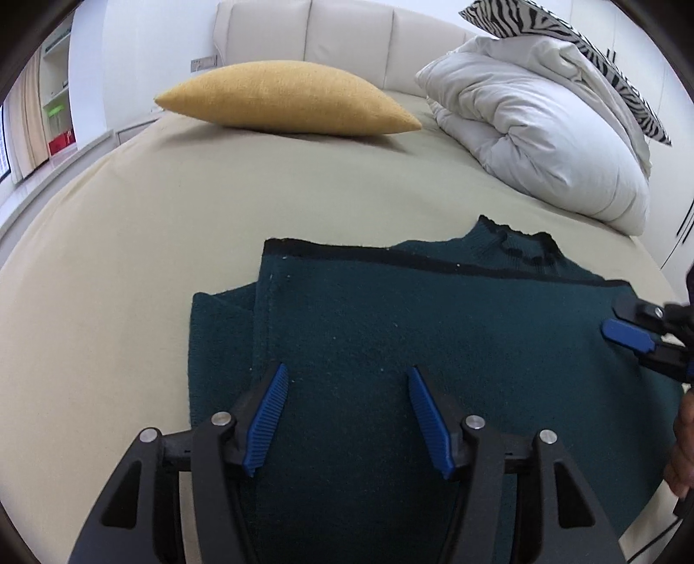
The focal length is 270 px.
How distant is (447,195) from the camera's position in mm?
285

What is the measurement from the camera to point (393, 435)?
0.333ft

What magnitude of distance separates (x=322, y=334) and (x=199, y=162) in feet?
0.997

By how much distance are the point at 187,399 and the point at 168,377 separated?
0.017 m

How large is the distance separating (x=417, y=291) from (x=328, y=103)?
334mm

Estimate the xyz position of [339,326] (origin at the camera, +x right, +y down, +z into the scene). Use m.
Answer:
(-0.004, 0.013, 0.129)

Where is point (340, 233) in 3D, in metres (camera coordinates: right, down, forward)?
(-0.005, -0.051, 0.200)

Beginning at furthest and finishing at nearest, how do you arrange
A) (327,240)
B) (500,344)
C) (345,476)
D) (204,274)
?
(327,240)
(204,274)
(500,344)
(345,476)

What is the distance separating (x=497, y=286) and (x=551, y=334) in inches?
2.11

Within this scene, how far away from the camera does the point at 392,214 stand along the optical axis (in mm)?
231

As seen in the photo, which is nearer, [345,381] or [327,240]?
[345,381]

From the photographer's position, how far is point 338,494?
0.085m

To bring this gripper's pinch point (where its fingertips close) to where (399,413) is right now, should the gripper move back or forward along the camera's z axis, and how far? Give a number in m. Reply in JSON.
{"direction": "back", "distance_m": 0.023}

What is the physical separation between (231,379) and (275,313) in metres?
0.039

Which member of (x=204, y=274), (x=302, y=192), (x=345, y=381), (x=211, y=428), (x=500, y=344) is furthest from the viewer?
(x=302, y=192)

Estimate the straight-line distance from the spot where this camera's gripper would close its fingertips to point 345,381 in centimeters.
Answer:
1.7

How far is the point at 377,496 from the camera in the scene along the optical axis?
0.086 meters

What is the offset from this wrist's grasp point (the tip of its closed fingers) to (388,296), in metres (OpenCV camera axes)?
(0.023, -0.037, 0.016)

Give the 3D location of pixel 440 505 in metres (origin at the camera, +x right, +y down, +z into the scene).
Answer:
(0.040, 0.088, 0.084)

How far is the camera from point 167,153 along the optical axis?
0.306m

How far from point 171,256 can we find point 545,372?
0.264 metres

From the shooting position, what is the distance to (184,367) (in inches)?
4.50

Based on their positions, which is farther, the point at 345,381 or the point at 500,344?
the point at 500,344

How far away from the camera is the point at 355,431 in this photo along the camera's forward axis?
101mm

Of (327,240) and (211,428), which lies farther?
(327,240)

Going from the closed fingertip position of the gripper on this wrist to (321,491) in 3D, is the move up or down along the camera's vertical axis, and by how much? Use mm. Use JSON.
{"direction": "down", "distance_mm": 40}

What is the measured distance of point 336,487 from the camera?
8.7 cm
